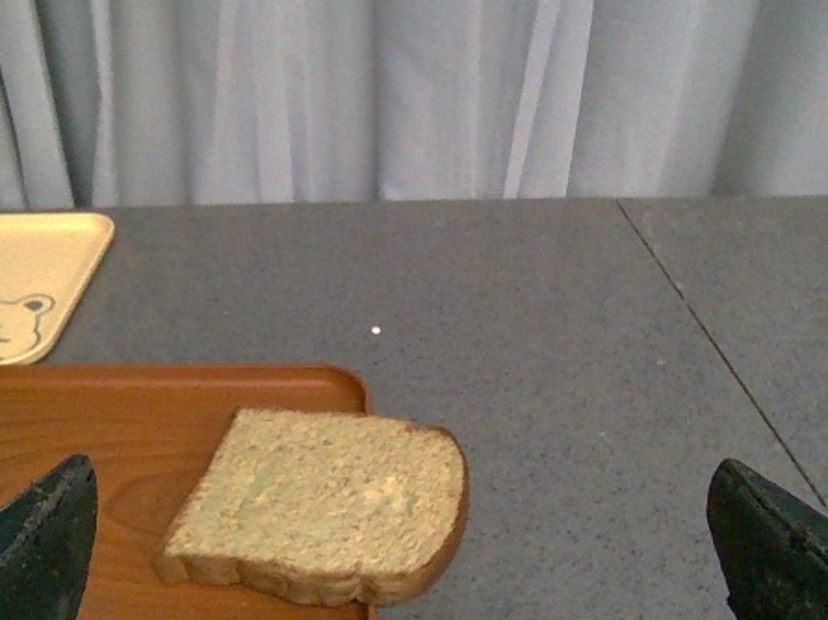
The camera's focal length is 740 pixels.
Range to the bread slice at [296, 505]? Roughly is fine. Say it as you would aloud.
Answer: Thirty-seven centimetres.
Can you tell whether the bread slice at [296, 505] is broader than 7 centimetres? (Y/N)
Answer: Y.
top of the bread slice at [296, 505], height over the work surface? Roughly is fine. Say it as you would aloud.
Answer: Four centimetres.
